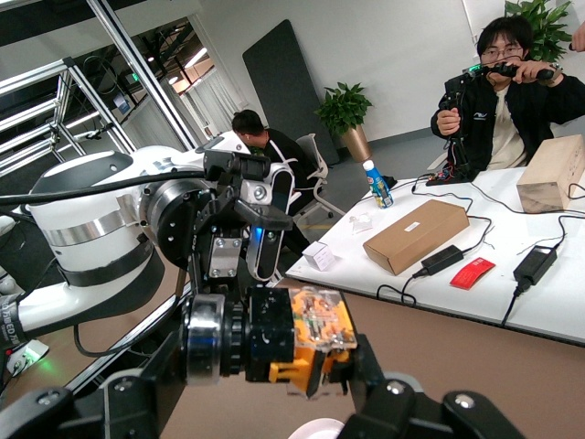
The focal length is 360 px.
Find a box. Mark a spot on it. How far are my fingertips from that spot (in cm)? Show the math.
Where the fingertips would meet: at (271, 349), depth ≈ 16.4 cm
Box: at (433, 223), depth ≈ 106.7 cm
Forward = object depth − fingertip depth = 106.7 − 16.4 = 90.3 cm
Right of the fingertips ≈ 43.1 cm
Down from the fingertips ≈ -5.2 cm
Distance = √(forward² + right² + down²) = √(90.3² + 43.1² + (-5.2)²) = 100.2 cm
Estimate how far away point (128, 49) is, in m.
1.070
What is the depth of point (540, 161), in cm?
101.6
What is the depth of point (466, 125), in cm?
139.6
